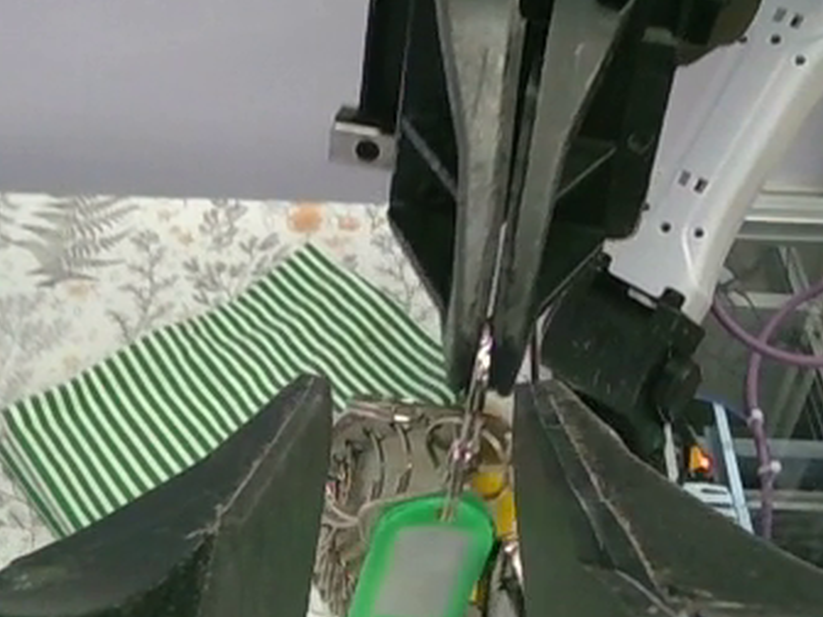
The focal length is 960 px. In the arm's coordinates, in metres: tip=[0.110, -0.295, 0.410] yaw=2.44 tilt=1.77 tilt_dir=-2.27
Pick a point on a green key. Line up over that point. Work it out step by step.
Green key: pixel (424, 559)
Where the gripper would land: (414, 489)
Gap right in the picture ≈ 0.001 m
Gap up in the picture ≈ -0.008 m
Picture right, in the arm's axes = (cos(yaw), sin(yaw)) = (cos(2.44), sin(2.44)) = (-0.764, 0.645)
Picture up, in the arm's axes = (-sin(yaw), cos(yaw)) = (-0.645, -0.764)
Move = gap right · picture right + gap up · picture up = 0.001 · (-0.764, 0.645) + (-0.008) · (-0.645, -0.764) = (0.004, 0.007) m
New position = tip + move = (0.110, -0.295) + (0.004, 0.007) = (0.114, -0.288) m
Length of the move = √(0.004² + 0.007²) = 0.008 m
Lined up to begin with (within 0.02 m)? 0.008 < 0.02, so yes
